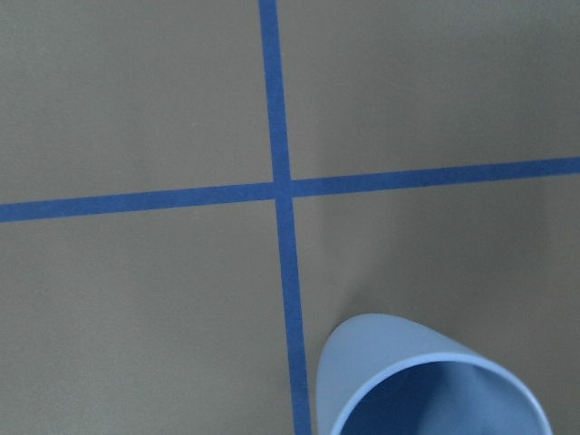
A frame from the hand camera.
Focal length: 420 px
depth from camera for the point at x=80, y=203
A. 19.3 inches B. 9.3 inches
B. 9.3 inches
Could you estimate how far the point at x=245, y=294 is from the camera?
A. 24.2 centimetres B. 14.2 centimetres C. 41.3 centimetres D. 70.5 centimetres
A. 24.2 centimetres
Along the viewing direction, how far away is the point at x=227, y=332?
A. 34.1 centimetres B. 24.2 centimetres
B. 24.2 centimetres
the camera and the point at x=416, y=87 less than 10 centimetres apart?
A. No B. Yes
A. No
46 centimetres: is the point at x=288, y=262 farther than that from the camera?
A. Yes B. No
B. No
